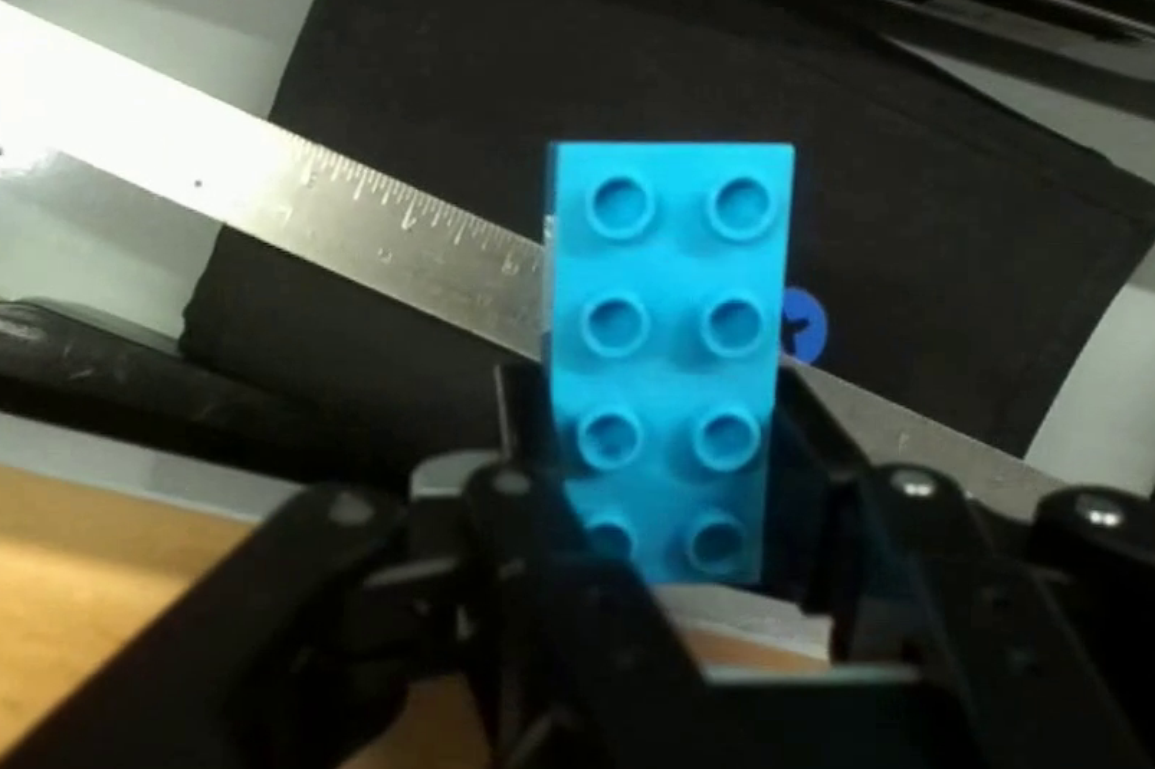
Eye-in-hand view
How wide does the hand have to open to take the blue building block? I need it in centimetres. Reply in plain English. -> The width of the blue building block is 3.4 centimetres.
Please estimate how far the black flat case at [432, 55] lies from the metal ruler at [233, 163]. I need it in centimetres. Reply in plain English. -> Straight-line distance, the black flat case to the metal ruler: 5.8 centimetres.
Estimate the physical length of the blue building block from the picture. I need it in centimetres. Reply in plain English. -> Taking its longest dimension, the blue building block measures about 6.4 centimetres.
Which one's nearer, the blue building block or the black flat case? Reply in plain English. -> Of the blue building block and the black flat case, nearest the camera position is the blue building block.
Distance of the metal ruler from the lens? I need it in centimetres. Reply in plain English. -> From the viewpoint of this photo, the metal ruler is 24.3 centimetres away.
